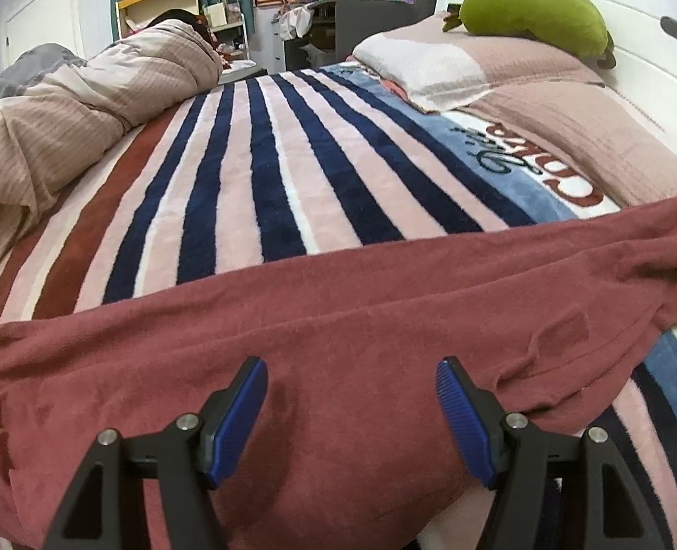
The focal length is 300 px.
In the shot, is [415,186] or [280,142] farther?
[280,142]

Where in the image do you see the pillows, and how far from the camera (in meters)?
(444, 68), 0.420 meters

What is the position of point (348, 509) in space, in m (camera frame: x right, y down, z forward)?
(0.003, 0.088, 0.089)

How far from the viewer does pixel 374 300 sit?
16.3 centimetres

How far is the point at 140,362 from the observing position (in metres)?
0.135

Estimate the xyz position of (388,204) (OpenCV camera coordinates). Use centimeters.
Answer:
(4.2, -5.9, 24.8)

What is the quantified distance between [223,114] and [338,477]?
600 mm

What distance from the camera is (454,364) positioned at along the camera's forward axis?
0.104m

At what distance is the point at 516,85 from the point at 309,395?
55.9 centimetres

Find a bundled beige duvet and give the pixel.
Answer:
(59, 113)

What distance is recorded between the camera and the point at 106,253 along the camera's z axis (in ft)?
0.732

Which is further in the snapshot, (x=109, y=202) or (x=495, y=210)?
(x=109, y=202)

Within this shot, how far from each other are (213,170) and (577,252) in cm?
37.0

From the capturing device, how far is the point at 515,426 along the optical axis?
66mm

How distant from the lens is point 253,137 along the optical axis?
380 millimetres

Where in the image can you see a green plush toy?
(532, 17)

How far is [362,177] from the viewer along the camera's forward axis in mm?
282

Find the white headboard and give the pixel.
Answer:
[651, 24]

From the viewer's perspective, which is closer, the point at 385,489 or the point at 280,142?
the point at 385,489

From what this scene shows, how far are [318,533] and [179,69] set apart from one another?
2.719 ft

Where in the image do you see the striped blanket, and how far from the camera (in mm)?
(266, 157), 326 mm

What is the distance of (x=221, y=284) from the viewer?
17.2 cm
